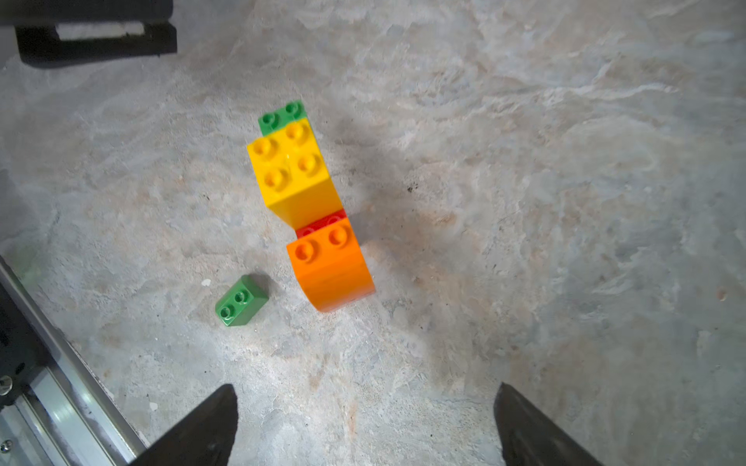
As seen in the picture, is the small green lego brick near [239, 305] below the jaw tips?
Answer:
No.
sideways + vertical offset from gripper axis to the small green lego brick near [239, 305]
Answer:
The gripper should go 4.2 inches to the left and 2.1 inches down.
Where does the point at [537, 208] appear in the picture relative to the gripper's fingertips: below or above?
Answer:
In the picture, the point at [537, 208] is above the gripper's fingertips.
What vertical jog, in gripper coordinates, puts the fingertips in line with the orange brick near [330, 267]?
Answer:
The up/down offset of the orange brick near [330, 267] from the tool axis, in gripper coordinates, is 1.0 inches up.
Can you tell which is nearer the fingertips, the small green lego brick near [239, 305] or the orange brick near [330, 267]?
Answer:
Closer one's the orange brick.
